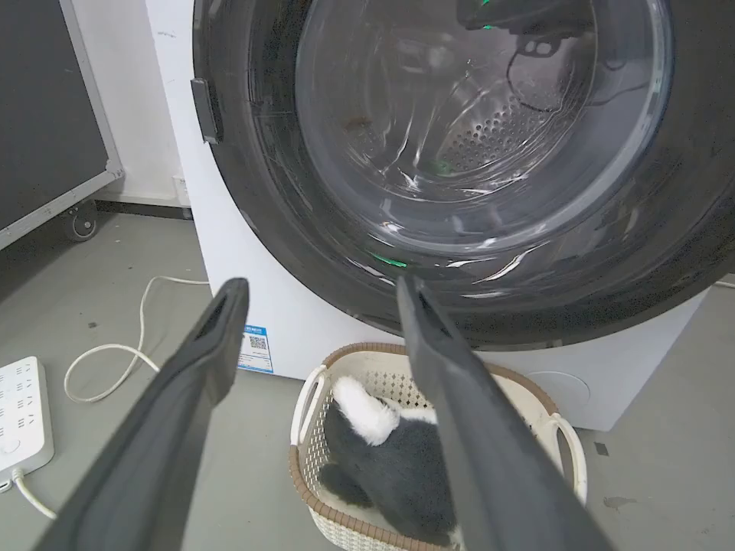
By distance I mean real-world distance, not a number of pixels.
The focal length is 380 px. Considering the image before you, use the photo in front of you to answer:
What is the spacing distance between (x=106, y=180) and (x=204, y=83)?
93.3cm

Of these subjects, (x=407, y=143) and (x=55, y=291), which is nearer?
(x=407, y=143)

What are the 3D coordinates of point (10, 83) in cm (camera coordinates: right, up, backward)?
(-77.9, 42.1, -70.6)

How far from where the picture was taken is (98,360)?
67.6 centimetres

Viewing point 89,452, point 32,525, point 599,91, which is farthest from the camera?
point 89,452

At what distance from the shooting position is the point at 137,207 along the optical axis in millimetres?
1148

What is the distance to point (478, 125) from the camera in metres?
0.384

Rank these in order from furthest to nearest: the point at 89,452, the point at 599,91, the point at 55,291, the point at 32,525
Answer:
the point at 55,291 > the point at 89,452 > the point at 32,525 > the point at 599,91

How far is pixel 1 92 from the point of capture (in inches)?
27.21

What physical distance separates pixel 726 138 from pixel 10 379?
1007 mm

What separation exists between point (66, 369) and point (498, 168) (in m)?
0.809

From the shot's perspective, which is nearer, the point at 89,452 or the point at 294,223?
the point at 294,223

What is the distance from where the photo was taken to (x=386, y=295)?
427 mm

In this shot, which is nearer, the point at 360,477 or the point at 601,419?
the point at 360,477

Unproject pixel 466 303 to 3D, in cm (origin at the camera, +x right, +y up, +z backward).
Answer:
(10.4, -3.0, -40.7)

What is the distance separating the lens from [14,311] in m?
0.782

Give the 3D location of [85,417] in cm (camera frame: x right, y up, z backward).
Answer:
(-47.1, -23.9, -57.8)

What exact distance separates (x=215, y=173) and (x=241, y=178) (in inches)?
2.14

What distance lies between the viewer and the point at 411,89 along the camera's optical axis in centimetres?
37.3

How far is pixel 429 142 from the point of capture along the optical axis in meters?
0.401

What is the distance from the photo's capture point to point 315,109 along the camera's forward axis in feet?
1.246

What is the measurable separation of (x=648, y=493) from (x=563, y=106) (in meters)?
0.533

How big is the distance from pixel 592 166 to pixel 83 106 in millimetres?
1161
